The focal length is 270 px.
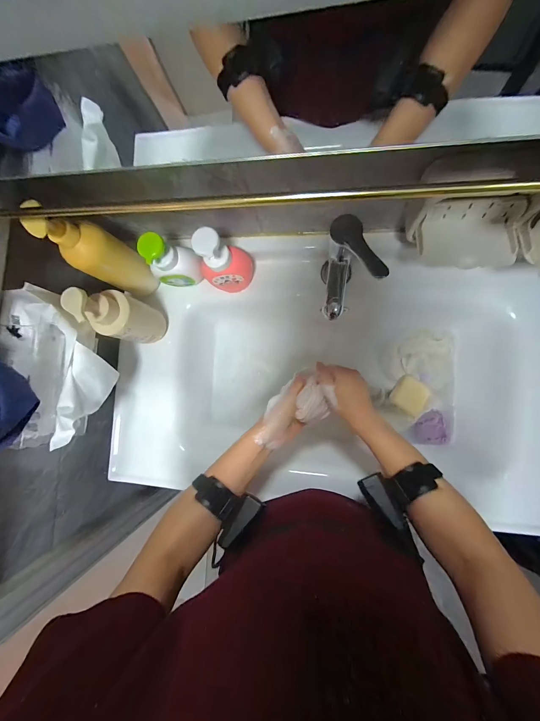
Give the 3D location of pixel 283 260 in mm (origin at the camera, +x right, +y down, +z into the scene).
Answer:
(29, -213, 584)

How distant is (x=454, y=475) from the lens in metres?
0.60

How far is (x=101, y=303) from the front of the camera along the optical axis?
1.394 ft

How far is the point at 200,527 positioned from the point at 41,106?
0.59 metres

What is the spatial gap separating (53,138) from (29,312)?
0.813ft

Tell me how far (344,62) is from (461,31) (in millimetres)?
148

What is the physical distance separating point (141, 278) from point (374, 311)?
473 millimetres

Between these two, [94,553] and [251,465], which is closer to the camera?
[251,465]

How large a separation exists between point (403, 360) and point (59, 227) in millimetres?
653

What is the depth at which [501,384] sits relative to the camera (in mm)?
522

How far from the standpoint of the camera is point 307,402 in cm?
44.0

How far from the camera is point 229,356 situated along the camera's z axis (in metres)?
0.65

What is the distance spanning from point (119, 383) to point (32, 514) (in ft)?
0.86

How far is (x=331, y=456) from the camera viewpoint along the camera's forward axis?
59.2 cm

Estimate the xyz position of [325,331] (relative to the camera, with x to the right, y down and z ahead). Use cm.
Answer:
(12.4, -6.5, 61.5)

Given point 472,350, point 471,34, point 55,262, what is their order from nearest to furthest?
point 471,34 < point 55,262 < point 472,350

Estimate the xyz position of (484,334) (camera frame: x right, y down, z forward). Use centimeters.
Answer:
(42.3, -5.2, 53.7)

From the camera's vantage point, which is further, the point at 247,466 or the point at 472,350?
the point at 472,350

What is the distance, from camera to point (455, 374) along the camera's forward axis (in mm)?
582

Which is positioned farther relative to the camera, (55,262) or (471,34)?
(55,262)

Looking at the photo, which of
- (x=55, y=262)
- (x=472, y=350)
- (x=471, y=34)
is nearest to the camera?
(x=471, y=34)

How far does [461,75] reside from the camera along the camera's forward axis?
1.281 feet

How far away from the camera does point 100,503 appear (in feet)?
2.01
